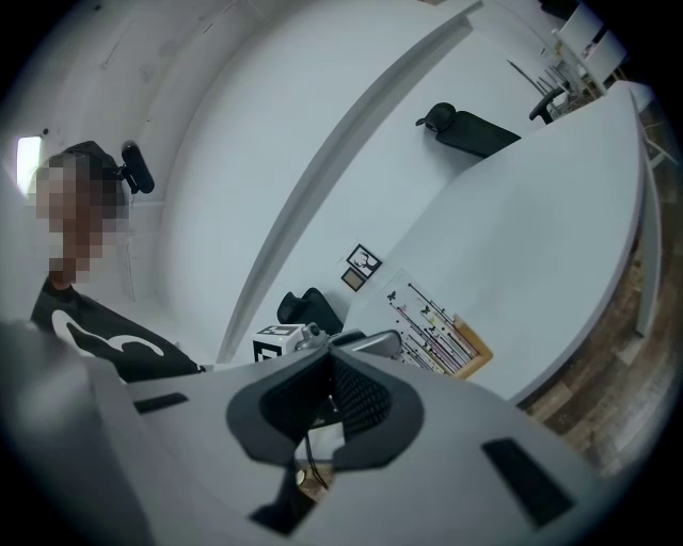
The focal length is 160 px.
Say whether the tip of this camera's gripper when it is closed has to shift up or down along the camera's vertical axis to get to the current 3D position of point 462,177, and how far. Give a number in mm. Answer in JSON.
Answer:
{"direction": "up", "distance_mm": 502}

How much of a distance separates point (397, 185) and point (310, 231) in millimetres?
645

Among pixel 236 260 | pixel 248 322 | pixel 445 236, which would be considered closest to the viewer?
pixel 445 236

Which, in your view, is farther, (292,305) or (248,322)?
(248,322)

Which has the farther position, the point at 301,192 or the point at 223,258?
the point at 223,258

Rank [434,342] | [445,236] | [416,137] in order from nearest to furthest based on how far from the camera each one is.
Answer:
[434,342] → [445,236] → [416,137]

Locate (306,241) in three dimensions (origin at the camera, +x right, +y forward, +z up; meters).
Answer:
(-0.222, 1.117, 0.219)

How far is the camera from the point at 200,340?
1714 mm

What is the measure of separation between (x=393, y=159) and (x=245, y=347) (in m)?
2.269

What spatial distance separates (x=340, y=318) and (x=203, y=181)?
167.1cm

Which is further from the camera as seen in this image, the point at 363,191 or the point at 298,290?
the point at 298,290

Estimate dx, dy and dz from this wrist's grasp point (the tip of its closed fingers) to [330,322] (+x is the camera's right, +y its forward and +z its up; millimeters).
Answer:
(-46, 936, -279)

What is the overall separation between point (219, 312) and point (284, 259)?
961mm

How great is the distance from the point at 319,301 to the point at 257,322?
85.4 cm

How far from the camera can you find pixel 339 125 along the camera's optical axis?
0.745m

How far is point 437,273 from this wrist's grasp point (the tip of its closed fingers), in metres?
0.372

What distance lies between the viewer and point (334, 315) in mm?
1037

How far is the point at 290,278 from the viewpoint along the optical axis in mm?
1235

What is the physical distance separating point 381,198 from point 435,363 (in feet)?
3.148

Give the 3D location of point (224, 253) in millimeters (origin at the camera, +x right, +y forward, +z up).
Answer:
(-939, 1175, 160)

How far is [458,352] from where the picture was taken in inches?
5.72

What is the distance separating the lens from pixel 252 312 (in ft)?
4.779

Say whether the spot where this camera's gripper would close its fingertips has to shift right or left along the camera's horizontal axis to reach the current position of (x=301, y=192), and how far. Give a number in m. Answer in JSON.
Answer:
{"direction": "left", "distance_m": 0.235}

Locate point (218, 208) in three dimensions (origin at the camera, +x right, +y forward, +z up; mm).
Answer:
(-971, 1084, 520)

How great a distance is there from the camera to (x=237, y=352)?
1753 millimetres

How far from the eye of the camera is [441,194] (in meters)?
0.775

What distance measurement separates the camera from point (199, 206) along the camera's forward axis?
1134 mm
